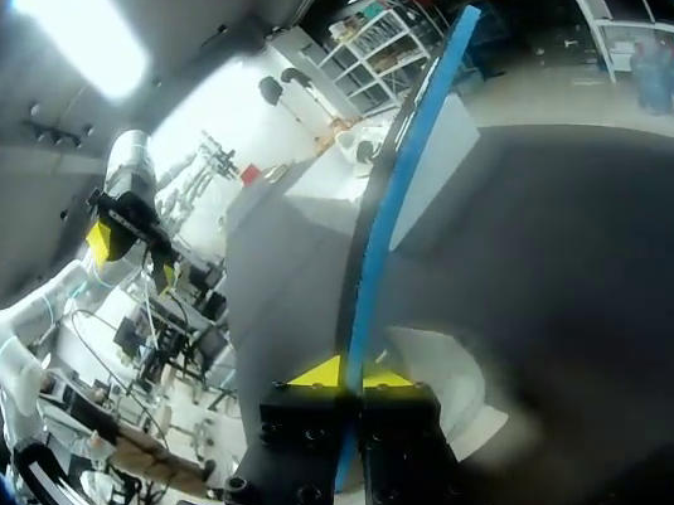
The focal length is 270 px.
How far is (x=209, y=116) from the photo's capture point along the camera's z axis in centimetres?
364.2

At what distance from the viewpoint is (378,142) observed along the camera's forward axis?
0.520 meters

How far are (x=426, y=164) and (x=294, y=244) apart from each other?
41.0 centimetres

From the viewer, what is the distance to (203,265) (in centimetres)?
339.2

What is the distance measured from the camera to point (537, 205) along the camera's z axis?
241mm

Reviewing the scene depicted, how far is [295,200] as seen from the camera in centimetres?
63.4

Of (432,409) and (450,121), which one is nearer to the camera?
(432,409)

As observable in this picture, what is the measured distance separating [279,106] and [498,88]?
11.343 feet

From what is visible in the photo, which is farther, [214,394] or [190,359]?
[190,359]

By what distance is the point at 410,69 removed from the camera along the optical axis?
3.114m

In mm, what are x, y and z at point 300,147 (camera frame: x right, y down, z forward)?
(-668, -1859, 4466)

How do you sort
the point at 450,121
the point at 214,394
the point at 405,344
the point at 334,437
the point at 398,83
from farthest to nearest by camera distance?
the point at 398,83 > the point at 214,394 > the point at 450,121 > the point at 405,344 > the point at 334,437

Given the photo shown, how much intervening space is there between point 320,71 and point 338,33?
126.1cm

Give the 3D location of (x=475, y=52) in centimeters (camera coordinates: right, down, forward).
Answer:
(181.6, -277.3, 248.7)

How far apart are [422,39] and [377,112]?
1997mm

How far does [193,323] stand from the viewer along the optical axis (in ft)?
6.134

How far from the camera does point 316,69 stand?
408.3cm

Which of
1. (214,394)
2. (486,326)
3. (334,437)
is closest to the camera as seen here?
(334,437)

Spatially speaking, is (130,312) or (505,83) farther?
(130,312)

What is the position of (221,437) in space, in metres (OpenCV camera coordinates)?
(-0.959, 1.458, 1.599)

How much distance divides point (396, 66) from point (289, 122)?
2.101m

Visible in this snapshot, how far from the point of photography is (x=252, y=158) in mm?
4157

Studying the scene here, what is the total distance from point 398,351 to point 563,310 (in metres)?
0.161
